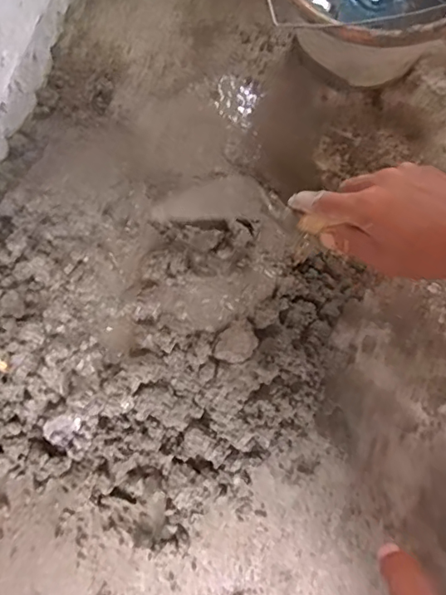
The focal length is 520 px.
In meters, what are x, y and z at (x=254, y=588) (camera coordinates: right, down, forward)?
(0.031, 0.270, 0.534)

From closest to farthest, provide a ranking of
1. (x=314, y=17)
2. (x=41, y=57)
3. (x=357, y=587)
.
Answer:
(x=314, y=17) → (x=357, y=587) → (x=41, y=57)

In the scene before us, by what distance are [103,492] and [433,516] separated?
12.82 inches

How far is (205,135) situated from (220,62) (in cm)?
11.5

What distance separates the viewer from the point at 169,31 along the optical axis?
651 millimetres

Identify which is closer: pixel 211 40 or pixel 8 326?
pixel 8 326

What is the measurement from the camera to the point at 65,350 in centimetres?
49.3

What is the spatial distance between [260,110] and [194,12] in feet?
0.580

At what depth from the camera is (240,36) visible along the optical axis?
2.137ft

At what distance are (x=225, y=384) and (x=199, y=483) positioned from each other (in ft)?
0.338

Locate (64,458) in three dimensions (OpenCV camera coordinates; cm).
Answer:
(-14.8, 14.7, 52.1)

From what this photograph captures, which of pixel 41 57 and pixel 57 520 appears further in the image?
pixel 41 57

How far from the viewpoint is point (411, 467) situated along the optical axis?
0.552 metres

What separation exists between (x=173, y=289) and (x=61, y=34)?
0.391m

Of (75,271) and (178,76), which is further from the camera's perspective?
(178,76)

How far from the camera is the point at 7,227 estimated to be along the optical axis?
0.527m

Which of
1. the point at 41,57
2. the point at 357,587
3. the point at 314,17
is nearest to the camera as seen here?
the point at 314,17

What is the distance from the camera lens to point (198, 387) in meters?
0.504

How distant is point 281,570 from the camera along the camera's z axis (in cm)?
53.6

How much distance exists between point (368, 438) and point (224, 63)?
1.579 feet

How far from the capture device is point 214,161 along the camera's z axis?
1.949ft

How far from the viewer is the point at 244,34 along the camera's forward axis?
653 mm

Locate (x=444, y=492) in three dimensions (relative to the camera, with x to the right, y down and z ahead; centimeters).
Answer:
(22.6, 19.3, 55.1)
